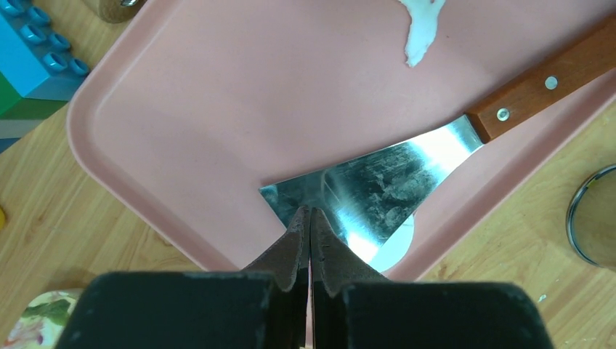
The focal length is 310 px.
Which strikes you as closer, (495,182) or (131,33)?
(131,33)

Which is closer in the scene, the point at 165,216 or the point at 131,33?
the point at 131,33

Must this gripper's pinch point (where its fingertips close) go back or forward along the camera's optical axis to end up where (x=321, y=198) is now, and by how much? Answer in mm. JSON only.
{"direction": "forward", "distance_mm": 41}

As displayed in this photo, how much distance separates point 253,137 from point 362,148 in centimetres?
6.6

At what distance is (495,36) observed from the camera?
0.587 ft

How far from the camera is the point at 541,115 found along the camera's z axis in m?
0.188

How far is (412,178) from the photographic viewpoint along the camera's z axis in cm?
18.8

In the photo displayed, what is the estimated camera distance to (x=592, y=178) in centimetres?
19.5

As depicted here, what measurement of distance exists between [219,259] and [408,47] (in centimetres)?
17.5

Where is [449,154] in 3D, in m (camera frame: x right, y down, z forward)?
(0.080, -0.013, 0.185)

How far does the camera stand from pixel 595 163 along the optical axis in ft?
0.641

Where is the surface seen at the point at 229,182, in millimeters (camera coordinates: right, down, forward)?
(-52, 3, 195)

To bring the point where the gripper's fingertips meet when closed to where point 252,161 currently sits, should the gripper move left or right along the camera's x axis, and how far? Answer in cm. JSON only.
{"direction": "left", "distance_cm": 3.6}

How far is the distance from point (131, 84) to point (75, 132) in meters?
0.042

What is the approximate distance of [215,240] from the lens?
0.663ft

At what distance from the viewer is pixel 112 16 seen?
172 millimetres

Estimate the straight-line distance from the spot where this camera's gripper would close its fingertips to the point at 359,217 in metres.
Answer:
0.052

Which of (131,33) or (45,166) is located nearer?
(131,33)

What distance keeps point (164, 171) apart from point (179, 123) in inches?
1.25

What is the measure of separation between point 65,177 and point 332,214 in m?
0.168

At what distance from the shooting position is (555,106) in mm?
187

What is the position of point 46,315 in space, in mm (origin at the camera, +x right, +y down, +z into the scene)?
(-177, 92, 206)

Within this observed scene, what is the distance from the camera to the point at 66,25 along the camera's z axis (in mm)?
178

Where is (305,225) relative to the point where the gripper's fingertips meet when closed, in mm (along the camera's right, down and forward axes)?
(-2, 1, -33)

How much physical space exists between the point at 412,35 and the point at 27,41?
0.653 feet
